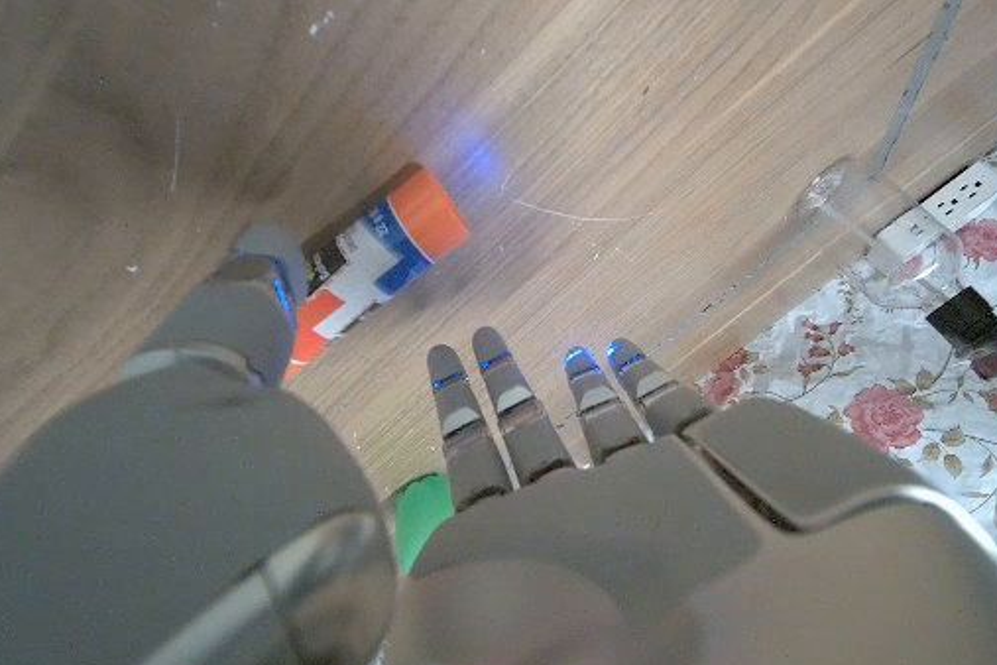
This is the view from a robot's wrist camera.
Q: Which is nearer the right edge of the frame, the bottle at 895,250 or the orange cap at 423,205?
A: The bottle.
Q: If the bottle at 895,250 and the orange cap at 423,205 exchange spots in this image, where does the bottle at 895,250 sit relative to the orange cap at 423,205, left or right?
A: Left.
